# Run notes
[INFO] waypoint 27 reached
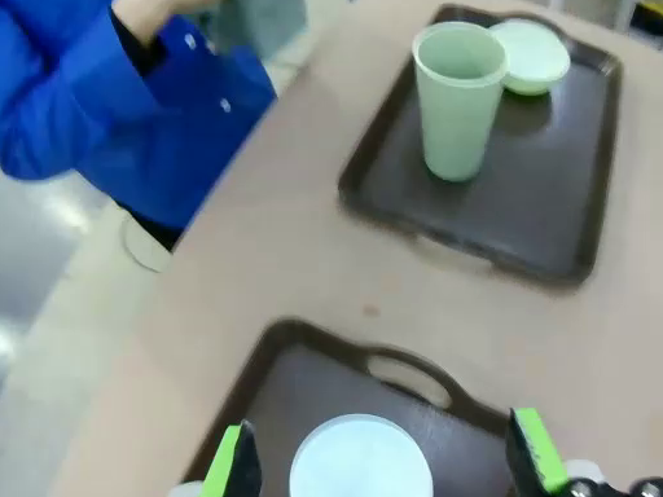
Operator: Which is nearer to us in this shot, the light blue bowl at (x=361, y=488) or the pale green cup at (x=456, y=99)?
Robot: The light blue bowl.
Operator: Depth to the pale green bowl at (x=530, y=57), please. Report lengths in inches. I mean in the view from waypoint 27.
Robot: Roughly 20.8 inches.
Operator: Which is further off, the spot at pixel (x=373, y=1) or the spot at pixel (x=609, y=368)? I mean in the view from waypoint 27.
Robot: The spot at pixel (x=373, y=1).
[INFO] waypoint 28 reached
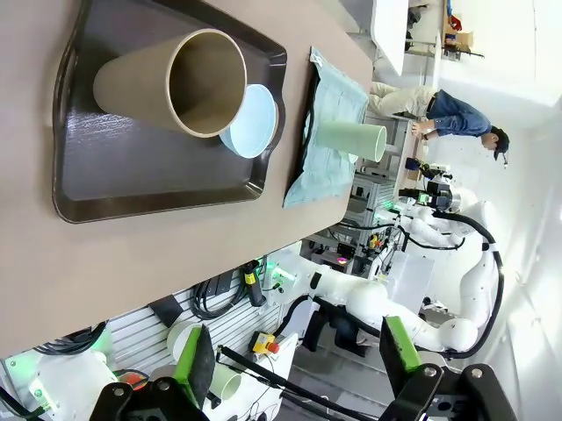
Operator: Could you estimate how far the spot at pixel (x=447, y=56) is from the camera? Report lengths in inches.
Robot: Roughly 129.6 inches.
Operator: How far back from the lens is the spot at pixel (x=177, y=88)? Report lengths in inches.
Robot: Roughly 12.1 inches.
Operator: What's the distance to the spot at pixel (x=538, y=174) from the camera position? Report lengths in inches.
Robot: Roughly 123.8 inches.
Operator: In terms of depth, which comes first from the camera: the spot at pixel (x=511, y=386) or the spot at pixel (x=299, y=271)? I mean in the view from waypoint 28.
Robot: The spot at pixel (x=299, y=271).
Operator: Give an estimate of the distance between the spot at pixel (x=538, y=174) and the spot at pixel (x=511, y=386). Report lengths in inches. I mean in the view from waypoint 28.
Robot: Roughly 104.9 inches.
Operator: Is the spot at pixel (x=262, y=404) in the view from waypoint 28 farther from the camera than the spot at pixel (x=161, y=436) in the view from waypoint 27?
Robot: Yep.
